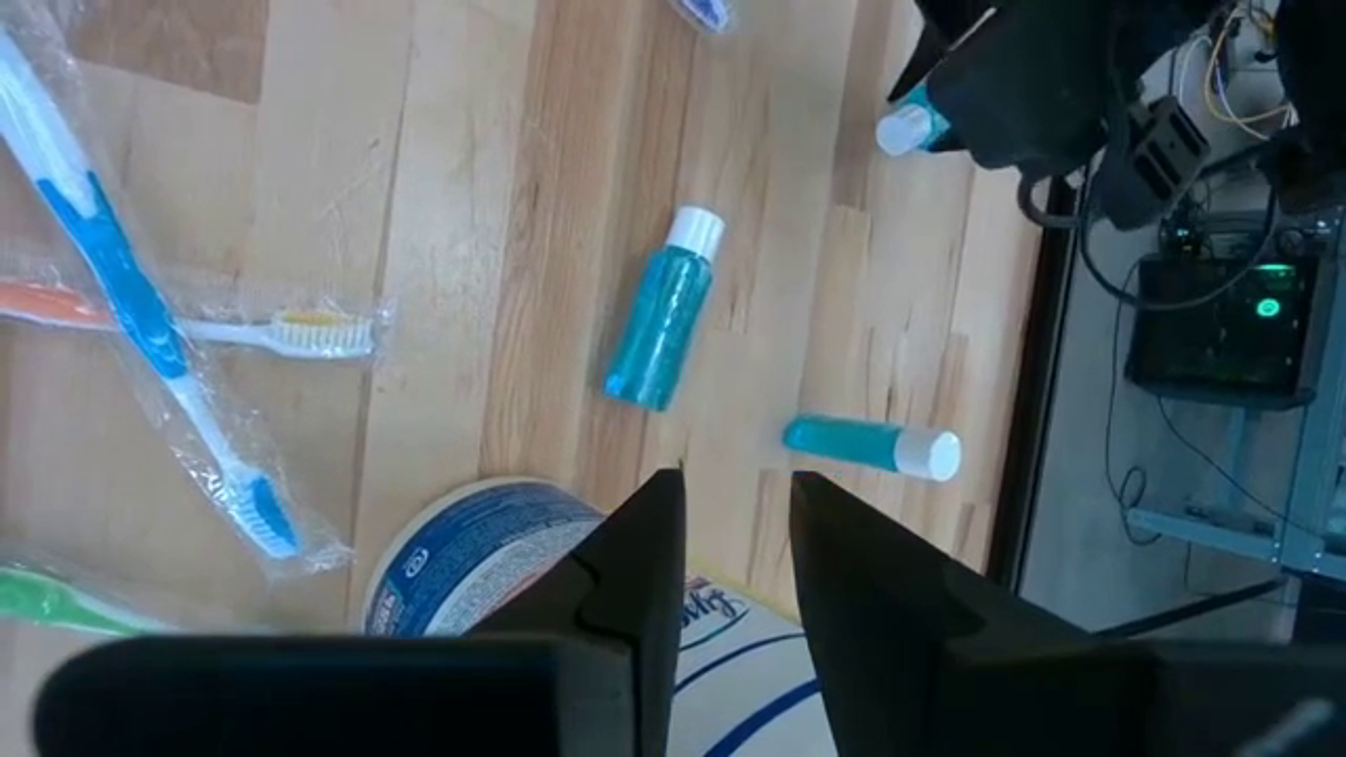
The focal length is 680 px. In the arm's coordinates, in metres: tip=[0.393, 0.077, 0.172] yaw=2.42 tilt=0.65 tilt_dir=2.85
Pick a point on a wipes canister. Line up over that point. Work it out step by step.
Wipes canister: pixel (474, 551)
Going straight down, the gripper lands at: (425, 388)
Offset right in the picture ≈ -0.002 m
Offset up in the picture ≈ -0.047 m
Picture right, in the arm's axes = (cos(yaw), sin(yaw)) = (cos(2.42), sin(2.42)) = (-0.751, 0.661)
Picture up, in the arm's axes = (-sin(yaw), cos(yaw)) = (-0.661, -0.751)
Move = offset right · picture right + offset up · picture up = -0.002 · (-0.751, 0.661) + (-0.047) · (-0.661, -0.751) = (0.033, 0.034) m
Goal = tip + move = (0.393, 0.077) + (0.033, 0.034) = (0.426, 0.111) m
Length of the move = √(0.033² + 0.034²) = 0.047 m
Lined up before the move (within 0.02 m)? 0.047 ≥ 0.02, so no
